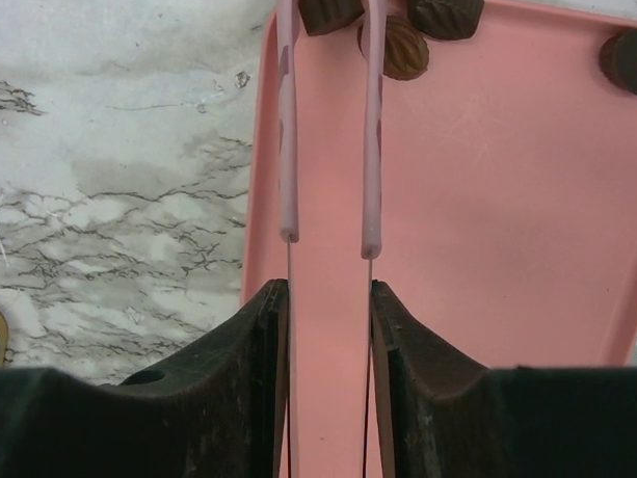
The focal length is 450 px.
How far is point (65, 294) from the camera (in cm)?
25.2
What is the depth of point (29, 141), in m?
0.23
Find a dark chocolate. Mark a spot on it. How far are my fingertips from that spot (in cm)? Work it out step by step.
Where the fingertips would meet: at (330, 288), depth ≈ 14.9 cm
Dark chocolate: at (406, 52), depth ≈ 20.4 cm
Forward = object depth - fingertip depth = 20.4 - 14.9 = 5.5 cm
Right of the fingertips ≈ 3.2 cm
Down from the fingertips ≈ -10.0 cm
Distance = sqrt(forward^2 + right^2 + down^2) = sqrt(5.5^2 + 3.2^2 + (-10.0)^2) = 11.9 cm
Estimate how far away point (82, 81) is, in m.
0.22
